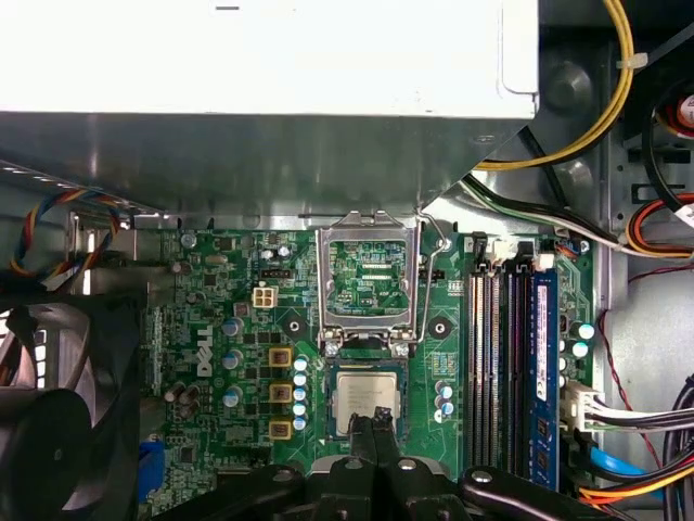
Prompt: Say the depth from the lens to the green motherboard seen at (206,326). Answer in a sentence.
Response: The camera is separated from the green motherboard seen at (206,326) by 22.3 cm.

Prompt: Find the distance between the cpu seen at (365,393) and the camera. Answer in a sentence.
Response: The range from the camera to the cpu seen at (365,393) is 21.6 cm.

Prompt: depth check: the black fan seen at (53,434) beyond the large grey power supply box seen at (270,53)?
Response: yes

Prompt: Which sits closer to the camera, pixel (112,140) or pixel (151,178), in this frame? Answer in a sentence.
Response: For pixel (112,140) versus pixel (151,178), closer to the camera is pixel (112,140).

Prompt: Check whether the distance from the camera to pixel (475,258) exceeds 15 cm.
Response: yes

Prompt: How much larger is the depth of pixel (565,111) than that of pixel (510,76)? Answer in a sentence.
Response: The depth offset of pixel (565,111) relative to pixel (510,76) is 15.4 cm.

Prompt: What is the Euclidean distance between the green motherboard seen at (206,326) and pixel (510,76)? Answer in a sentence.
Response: The estimated distance from pixel (510,76) to the green motherboard seen at (206,326) is 18.8 cm.

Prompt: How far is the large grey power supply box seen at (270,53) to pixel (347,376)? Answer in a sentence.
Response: A string stretched from the large grey power supply box seen at (270,53) to pixel (347,376) would measure 16.6 cm.

